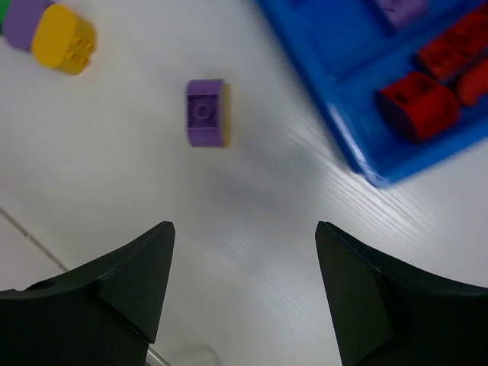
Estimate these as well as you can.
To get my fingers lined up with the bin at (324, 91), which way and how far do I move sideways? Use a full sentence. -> The horizontal offset in the image from the tool tip to the bin at (324, 91) is 5.5 cm right.
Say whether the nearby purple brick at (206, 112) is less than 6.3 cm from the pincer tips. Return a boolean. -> False
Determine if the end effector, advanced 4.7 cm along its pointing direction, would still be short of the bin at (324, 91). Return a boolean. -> True
